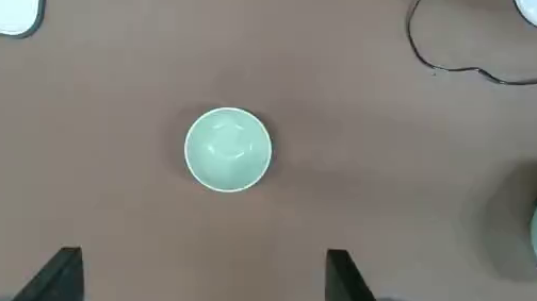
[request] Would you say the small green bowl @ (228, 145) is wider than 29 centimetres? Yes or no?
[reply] no
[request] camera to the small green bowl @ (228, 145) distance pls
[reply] 62.3 centimetres, roughly.
